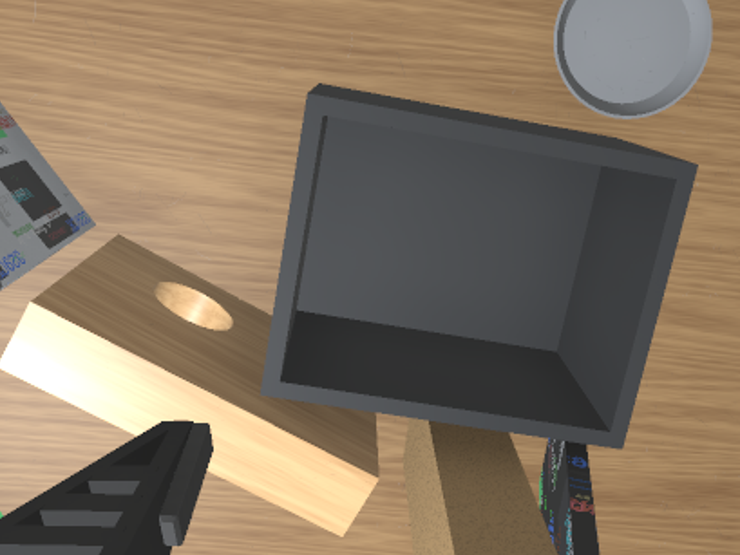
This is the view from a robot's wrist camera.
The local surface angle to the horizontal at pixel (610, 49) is 0°.
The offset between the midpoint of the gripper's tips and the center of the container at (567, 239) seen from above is 5 centimetres.
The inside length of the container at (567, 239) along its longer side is 14 centimetres.
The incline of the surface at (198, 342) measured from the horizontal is 90°.
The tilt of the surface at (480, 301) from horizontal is 0°.
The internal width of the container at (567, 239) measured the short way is 11 centimetres.
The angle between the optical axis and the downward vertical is 15°.
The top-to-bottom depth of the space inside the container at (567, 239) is 10 centimetres.
